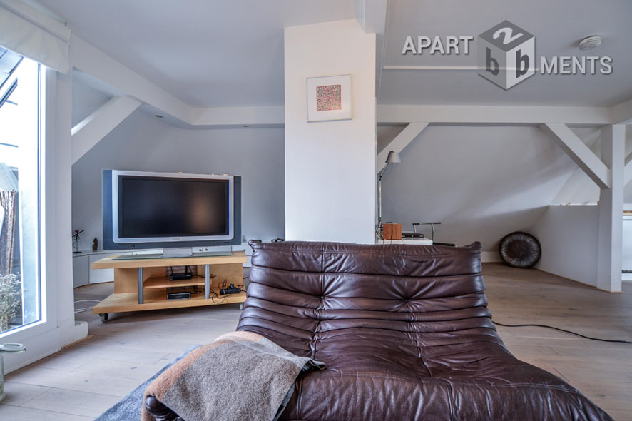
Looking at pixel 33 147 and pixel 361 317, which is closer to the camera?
pixel 361 317

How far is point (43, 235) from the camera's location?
2.06m

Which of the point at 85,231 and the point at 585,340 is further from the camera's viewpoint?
the point at 85,231

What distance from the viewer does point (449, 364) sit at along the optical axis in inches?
47.3

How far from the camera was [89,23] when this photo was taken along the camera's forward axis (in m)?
2.21

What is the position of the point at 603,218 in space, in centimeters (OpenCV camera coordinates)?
(368, 11, 385)

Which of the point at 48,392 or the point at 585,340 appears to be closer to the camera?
the point at 48,392

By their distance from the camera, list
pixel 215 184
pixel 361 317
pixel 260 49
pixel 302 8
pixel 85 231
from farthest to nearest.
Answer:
pixel 85 231 > pixel 215 184 > pixel 260 49 > pixel 302 8 > pixel 361 317

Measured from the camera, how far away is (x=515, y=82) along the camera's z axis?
121 inches

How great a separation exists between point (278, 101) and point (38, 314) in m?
3.07

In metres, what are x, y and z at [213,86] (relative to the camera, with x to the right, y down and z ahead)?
(-1.14, -1.37, 3.33)

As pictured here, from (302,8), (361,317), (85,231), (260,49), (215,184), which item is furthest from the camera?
(85,231)

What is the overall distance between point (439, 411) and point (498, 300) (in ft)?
9.87

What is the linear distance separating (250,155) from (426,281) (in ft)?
11.3

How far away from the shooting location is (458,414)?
928mm

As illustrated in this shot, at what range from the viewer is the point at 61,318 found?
7.14ft

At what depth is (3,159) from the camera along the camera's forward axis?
195 cm

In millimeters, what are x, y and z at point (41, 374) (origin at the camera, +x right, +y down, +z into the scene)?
(-1650, 986, 1801)

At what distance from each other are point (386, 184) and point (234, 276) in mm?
2723

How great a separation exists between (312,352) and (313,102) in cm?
168

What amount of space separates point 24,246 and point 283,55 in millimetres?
2413

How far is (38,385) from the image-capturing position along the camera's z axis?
170 centimetres

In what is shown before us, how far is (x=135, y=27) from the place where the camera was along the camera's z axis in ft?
7.41
